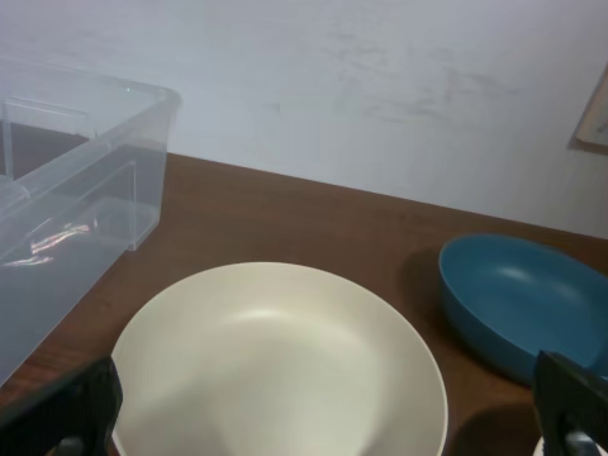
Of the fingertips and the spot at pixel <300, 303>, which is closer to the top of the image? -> The spot at pixel <300, 303>.
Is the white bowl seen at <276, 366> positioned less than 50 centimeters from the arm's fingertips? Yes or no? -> Yes.
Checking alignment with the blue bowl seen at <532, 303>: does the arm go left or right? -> right
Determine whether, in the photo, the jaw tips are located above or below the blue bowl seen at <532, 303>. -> Below.
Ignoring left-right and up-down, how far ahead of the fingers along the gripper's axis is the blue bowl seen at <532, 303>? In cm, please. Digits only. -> 29.8
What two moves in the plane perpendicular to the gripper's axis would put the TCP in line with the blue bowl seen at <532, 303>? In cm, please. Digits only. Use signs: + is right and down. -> [23.1, 18.8]
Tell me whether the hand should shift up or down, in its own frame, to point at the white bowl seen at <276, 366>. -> down
